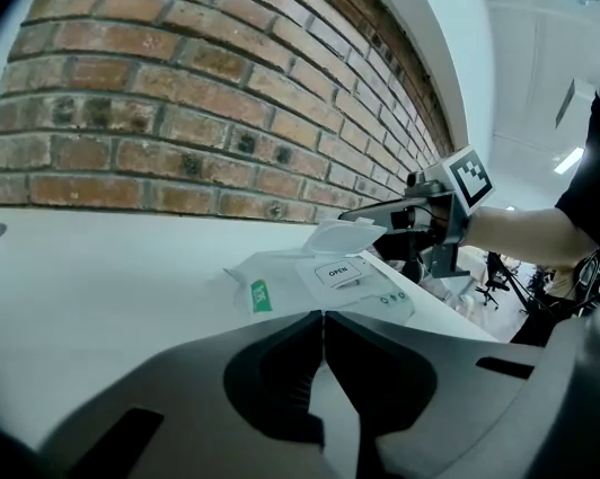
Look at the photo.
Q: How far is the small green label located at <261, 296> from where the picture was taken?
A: Close to 14.0 centimetres.
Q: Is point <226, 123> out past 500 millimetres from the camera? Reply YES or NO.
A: NO.
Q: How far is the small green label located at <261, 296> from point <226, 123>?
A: Straight line: 28.6 centimetres.
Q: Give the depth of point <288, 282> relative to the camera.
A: Roughly 14.7 centimetres.
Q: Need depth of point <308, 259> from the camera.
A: 16.5 centimetres, roughly.
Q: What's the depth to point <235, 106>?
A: 24.1 centimetres.
